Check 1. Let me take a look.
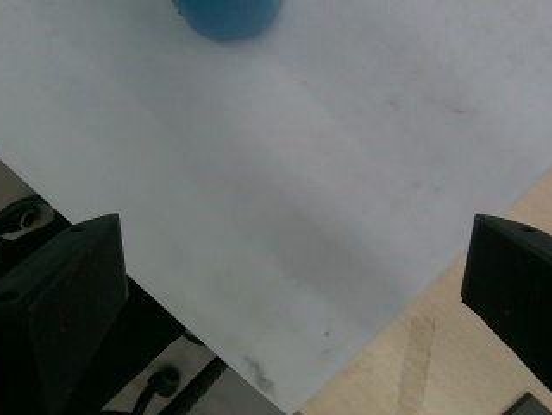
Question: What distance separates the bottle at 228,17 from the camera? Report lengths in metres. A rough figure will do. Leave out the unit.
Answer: 0.13

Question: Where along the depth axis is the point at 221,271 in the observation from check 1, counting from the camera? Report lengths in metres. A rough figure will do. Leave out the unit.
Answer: 0.17

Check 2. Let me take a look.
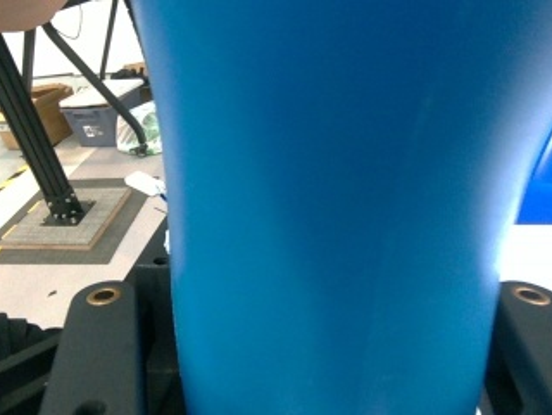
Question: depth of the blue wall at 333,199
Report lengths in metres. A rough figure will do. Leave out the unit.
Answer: 0.05

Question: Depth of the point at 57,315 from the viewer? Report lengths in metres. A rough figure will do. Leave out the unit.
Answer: 1.19

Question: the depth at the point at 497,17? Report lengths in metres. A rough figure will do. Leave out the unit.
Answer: 0.04

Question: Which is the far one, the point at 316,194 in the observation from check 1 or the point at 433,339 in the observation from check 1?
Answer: point at 433,339 in the observation from check 1

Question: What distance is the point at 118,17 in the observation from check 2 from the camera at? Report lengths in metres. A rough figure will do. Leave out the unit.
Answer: 2.97

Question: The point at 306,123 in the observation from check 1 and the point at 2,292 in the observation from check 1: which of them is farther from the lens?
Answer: point at 306,123 in the observation from check 1

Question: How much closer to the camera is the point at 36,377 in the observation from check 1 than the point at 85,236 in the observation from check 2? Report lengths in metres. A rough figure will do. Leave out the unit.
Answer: 1.45

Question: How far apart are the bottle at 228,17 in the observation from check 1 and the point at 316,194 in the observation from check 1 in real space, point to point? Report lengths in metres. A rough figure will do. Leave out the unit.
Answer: 0.08

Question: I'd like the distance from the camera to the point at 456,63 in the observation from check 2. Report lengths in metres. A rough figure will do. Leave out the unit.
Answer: 0.04

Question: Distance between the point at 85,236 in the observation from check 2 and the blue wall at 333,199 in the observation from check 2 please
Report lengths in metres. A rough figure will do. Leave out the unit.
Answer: 1.66

